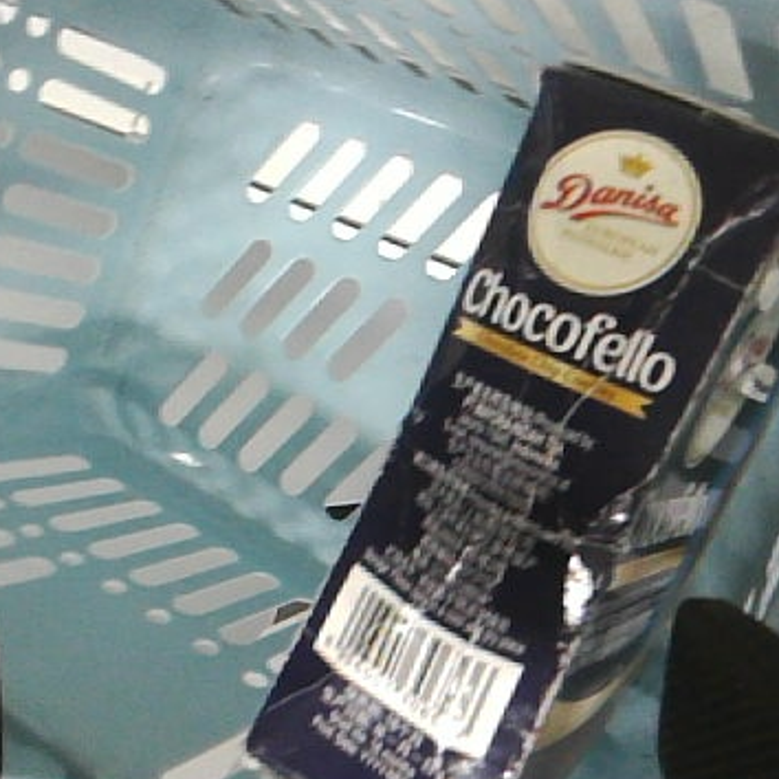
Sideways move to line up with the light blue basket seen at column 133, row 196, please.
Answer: left by 6.2 cm
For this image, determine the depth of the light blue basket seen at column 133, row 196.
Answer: 36.9 cm
